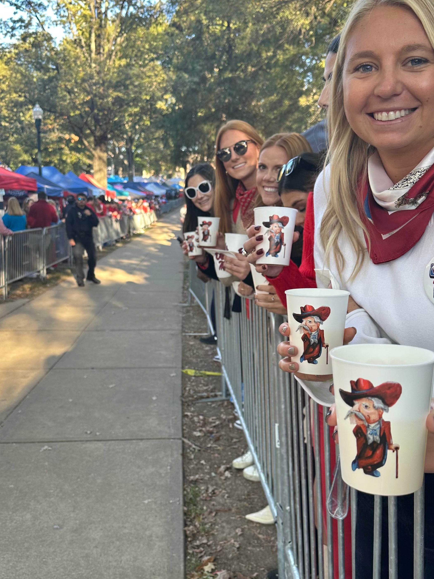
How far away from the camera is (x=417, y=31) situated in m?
1.56

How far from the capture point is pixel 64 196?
86.8 feet

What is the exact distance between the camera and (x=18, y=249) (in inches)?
467

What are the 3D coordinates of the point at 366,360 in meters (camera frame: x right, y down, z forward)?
(0.30, 0.14, 1.20)

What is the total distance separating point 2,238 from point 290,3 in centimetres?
658

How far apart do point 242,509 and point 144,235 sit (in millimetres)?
25630

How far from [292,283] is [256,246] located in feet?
0.83

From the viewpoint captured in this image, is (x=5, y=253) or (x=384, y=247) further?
(x=5, y=253)

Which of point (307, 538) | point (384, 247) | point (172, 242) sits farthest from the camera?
point (172, 242)

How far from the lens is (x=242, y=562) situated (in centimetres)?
334

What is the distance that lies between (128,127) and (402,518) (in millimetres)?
32047

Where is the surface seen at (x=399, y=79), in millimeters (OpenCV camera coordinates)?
(479, -551, 1567)

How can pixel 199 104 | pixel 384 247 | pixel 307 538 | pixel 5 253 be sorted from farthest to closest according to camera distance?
pixel 199 104 > pixel 5 253 > pixel 307 538 > pixel 384 247

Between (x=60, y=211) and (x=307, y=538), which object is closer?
(x=307, y=538)

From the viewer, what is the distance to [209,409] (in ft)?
18.6

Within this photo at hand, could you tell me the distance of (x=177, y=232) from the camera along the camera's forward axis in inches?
1211

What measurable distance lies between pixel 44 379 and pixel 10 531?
9.56ft

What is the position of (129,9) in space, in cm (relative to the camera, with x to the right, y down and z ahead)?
(-411, -1308, 2810)

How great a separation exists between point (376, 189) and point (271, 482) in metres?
2.12

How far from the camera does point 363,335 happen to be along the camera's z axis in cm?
163

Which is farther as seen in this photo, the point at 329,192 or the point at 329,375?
the point at 329,192

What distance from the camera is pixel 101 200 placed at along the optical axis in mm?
26228

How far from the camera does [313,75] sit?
50.7ft
